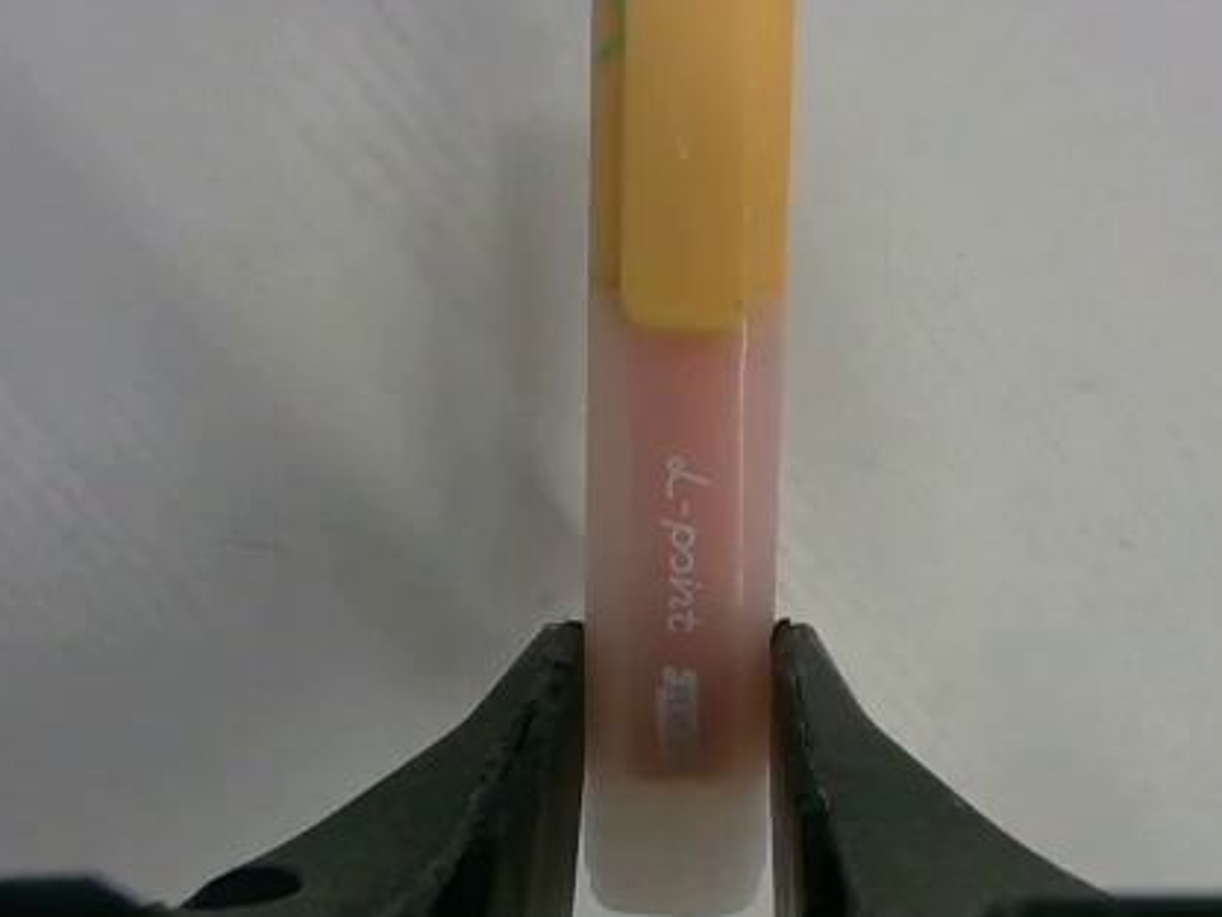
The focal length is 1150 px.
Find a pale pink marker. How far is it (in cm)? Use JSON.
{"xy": [694, 16], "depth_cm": 12.5}
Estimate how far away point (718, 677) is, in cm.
13.8
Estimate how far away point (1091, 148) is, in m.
0.22
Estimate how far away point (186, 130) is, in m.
0.17
